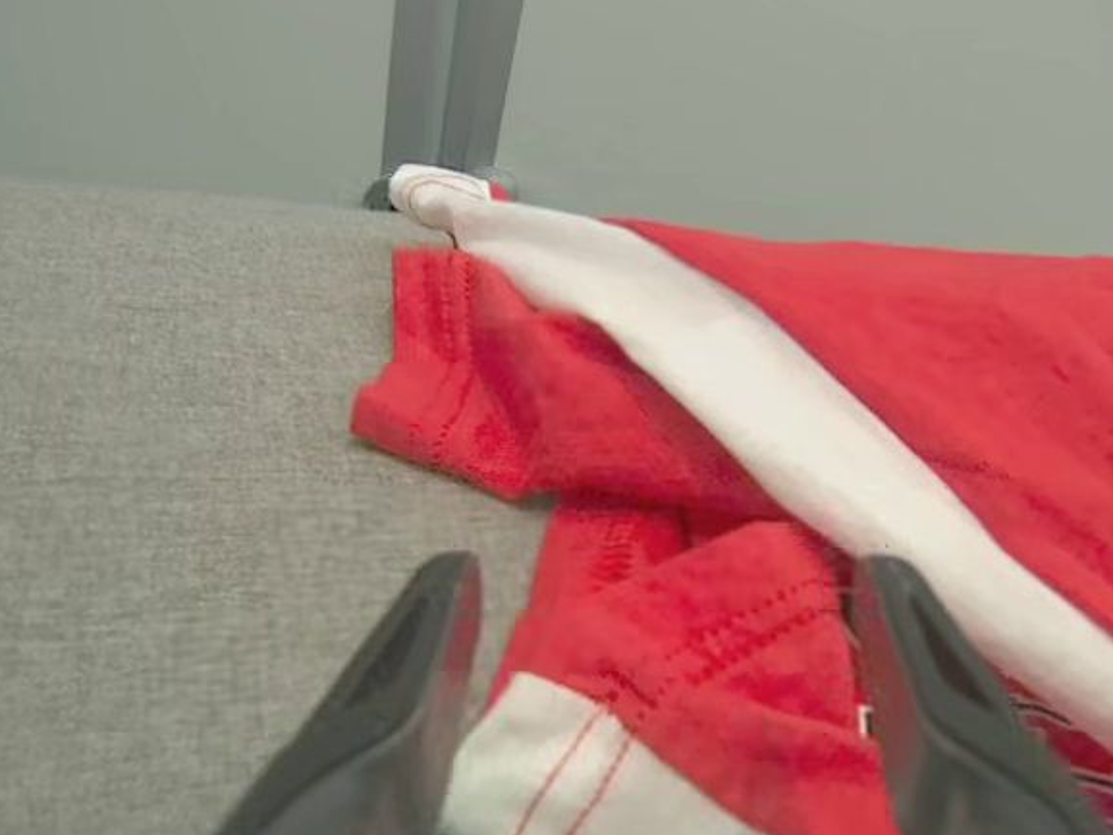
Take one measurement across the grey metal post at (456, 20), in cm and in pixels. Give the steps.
Real size ~ 6.9 cm
Edges: (393, 13), (518, 27)
Apparent size = sqrt((518 - 393)**2 + (27 - 13)**2) = 126 px
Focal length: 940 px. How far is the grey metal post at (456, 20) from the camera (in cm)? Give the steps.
Distance from the camera = focal length * real size / apparent size = 940 * 6.9 / 126 = 51.5 cm
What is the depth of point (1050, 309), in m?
0.168
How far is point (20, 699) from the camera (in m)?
0.124
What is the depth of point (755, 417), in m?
0.157
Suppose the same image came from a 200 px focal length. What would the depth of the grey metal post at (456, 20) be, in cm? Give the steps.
Distance from the camera = focal length * real size / apparent size = 200 * 6.9 / 126 = 11.0 cm
